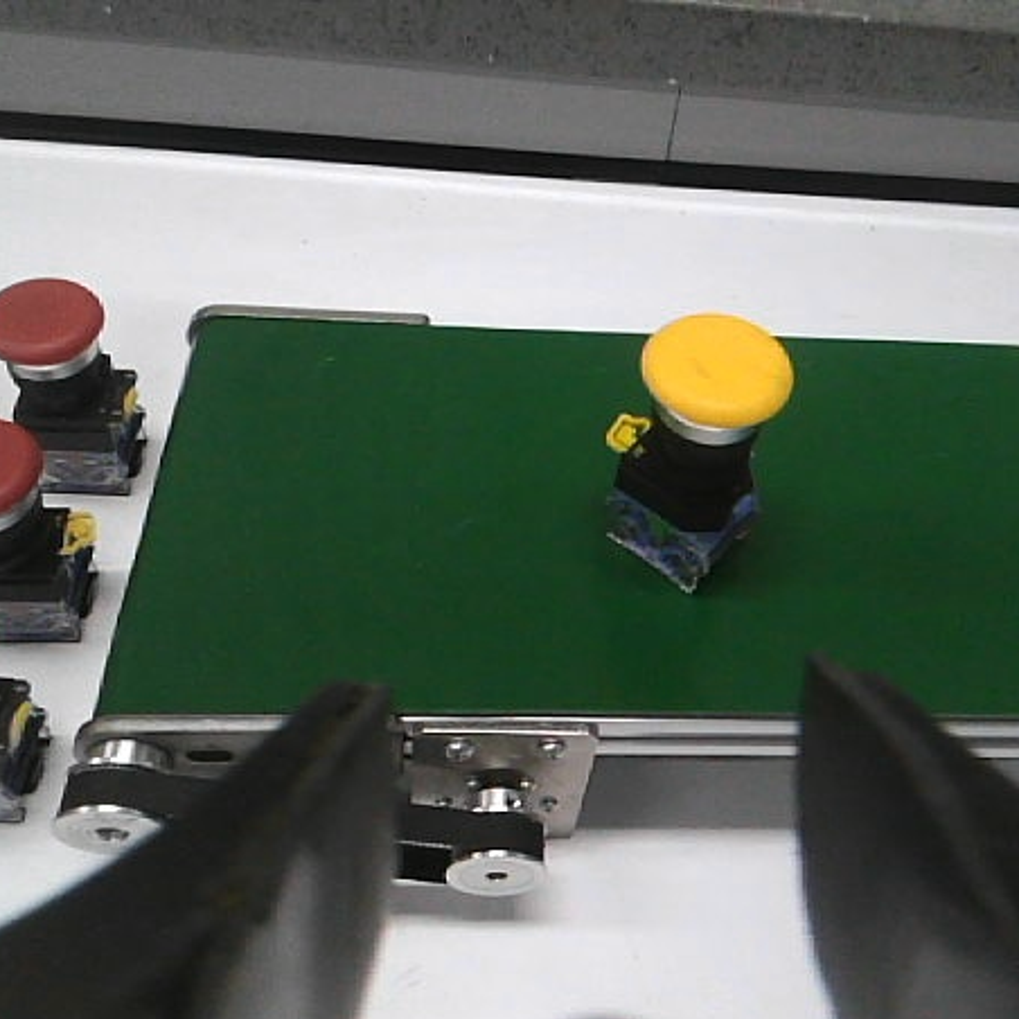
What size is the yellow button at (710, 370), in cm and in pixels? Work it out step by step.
True size ≈ 3.6 cm
Edges: (643, 370), (792, 370)
Apparent size = 792 - 643 = 149 px
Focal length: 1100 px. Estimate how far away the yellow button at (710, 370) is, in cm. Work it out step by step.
Distance from the camera = focal length * true size / apparent size = 1100 * 3.6 / 149 = 26.6 cm
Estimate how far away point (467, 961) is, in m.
0.316
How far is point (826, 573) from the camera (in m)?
0.328
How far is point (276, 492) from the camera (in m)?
0.330
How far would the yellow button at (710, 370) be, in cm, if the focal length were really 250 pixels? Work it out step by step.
Distance from the camera = focal length * true size / apparent size = 250 * 3.6 / 149 = 6.0 cm
